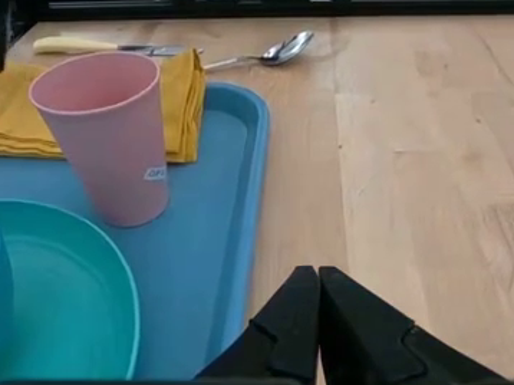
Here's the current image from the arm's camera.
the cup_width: 6.3 centimetres.
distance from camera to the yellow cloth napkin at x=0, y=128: 43.6 centimetres.
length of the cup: 11.6 centimetres.
